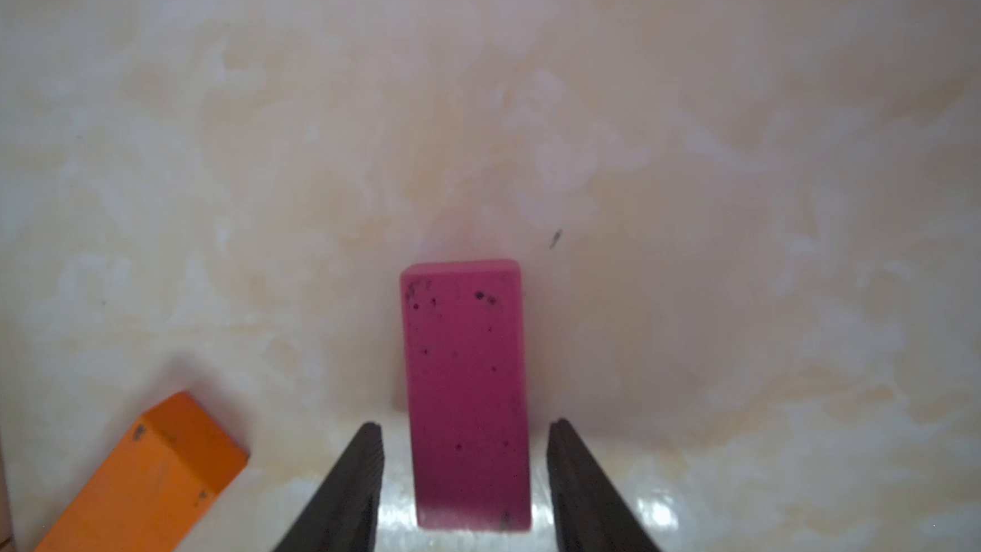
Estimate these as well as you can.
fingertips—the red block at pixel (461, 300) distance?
Approx. 3.6 centimetres.
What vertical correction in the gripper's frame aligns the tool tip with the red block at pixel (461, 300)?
Up 3.4 centimetres.
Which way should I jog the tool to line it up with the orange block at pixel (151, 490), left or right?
Left.
